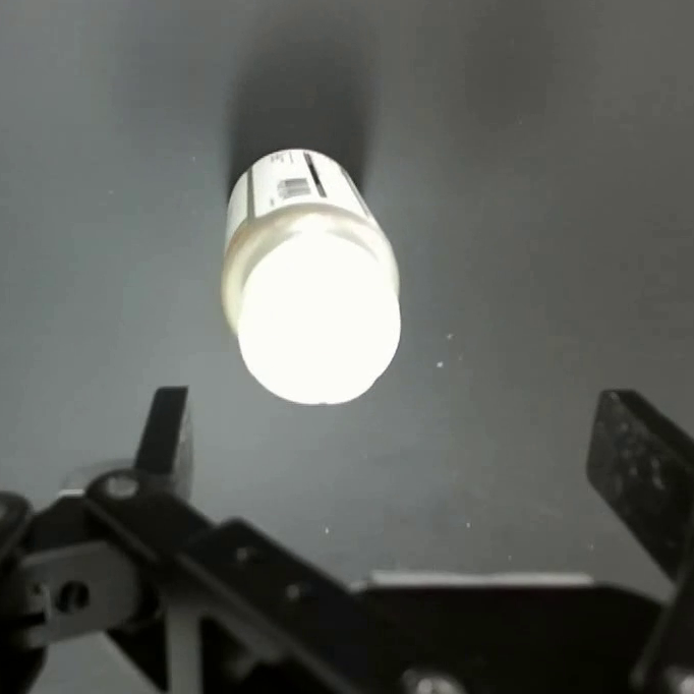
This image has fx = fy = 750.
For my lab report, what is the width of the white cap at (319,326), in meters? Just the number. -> 0.040
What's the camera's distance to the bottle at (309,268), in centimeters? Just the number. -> 17.9
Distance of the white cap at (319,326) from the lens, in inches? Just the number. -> 7.2
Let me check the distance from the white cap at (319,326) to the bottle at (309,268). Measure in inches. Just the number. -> 0.6
